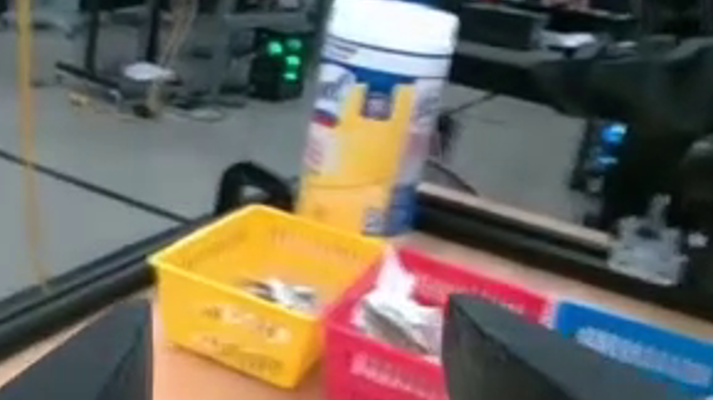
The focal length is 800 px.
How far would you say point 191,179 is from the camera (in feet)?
11.484

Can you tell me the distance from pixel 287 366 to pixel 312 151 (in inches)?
11.20

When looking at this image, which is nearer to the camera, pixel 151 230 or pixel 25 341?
pixel 25 341

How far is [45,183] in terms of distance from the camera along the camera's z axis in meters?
3.069

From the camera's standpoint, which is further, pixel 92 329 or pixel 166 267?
pixel 166 267

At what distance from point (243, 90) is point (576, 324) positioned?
480.4 cm

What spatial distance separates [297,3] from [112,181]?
2592mm

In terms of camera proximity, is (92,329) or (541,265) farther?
(541,265)

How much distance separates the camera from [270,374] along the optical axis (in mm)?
471

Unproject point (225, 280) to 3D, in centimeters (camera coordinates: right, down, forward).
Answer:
(-9.4, 5.7, 56.5)

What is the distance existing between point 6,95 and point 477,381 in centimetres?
456.8

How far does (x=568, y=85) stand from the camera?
616 mm

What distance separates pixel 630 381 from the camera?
0.082m

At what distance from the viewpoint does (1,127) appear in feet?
11.956

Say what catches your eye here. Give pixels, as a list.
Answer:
- yellow bin (262, 300)

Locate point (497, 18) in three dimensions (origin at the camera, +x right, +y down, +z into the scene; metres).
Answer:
(0.201, -0.268, 1.226)

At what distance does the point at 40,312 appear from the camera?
0.460 meters

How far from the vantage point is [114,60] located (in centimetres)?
479.3
